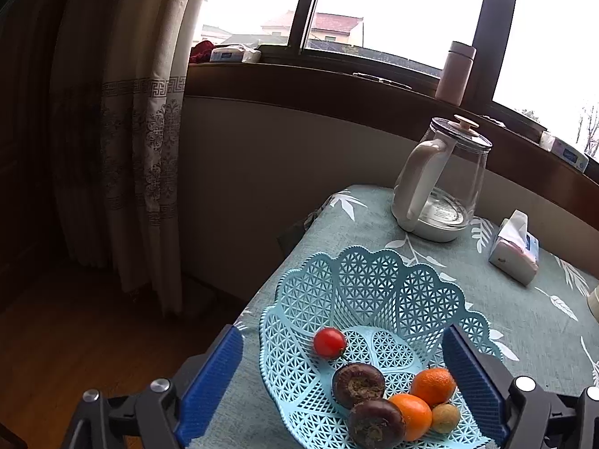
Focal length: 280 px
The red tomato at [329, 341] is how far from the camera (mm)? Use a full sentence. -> The red tomato at [329, 341] appears at a camera distance of 220 mm.
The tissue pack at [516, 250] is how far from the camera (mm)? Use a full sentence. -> The tissue pack at [516, 250] appears at a camera distance of 406 mm.
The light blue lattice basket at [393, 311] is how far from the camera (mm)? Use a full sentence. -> The light blue lattice basket at [393, 311] appears at a camera distance of 282 mm.
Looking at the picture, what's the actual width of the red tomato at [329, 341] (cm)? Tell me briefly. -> Edge to edge, the red tomato at [329, 341] spans 2.7 cm.
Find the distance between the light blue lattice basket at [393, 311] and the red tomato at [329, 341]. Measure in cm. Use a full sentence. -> The 3D distance between the light blue lattice basket at [393, 311] and the red tomato at [329, 341] comes to 9.1 cm.
